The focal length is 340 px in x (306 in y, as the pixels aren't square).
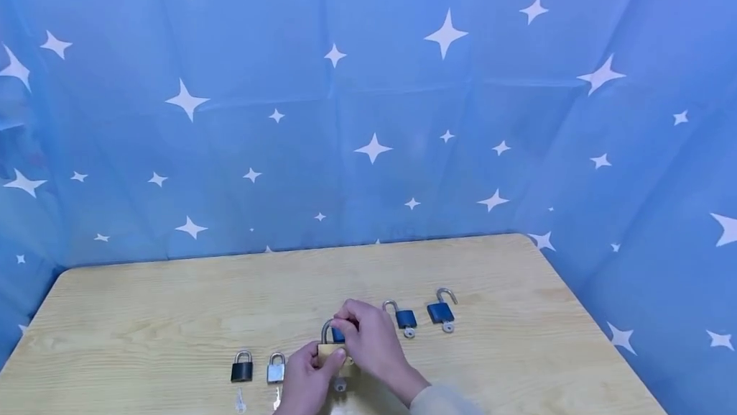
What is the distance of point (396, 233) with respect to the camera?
737 millimetres

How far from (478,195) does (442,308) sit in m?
0.256

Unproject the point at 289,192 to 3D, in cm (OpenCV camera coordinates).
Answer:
(-14.6, -3.0, 61.4)

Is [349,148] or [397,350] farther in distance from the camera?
[349,148]

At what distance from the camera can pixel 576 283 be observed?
2.282 feet

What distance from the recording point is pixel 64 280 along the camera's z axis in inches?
23.35

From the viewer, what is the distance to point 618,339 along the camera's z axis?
61.1 cm

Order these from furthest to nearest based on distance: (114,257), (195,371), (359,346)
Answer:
1. (114,257)
2. (195,371)
3. (359,346)

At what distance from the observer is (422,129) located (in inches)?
23.10

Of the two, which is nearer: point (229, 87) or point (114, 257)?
point (229, 87)

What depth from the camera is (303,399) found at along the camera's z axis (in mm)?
390

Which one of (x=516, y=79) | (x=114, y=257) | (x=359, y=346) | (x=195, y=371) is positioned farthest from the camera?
(x=114, y=257)

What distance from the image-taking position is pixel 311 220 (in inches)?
26.25

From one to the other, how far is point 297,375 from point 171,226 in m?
0.397

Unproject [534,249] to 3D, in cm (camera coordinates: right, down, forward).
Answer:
(34.2, 9.9, 75.6)

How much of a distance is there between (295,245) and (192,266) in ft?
0.721

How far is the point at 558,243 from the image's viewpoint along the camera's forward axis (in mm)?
736

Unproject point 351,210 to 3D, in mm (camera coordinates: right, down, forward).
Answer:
(-34, 8, 674)

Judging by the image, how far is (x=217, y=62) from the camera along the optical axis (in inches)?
17.36

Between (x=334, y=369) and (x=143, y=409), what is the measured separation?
0.948 feet

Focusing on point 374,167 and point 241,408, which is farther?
point 374,167

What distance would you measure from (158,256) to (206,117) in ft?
1.176

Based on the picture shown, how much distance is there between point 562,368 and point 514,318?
98mm
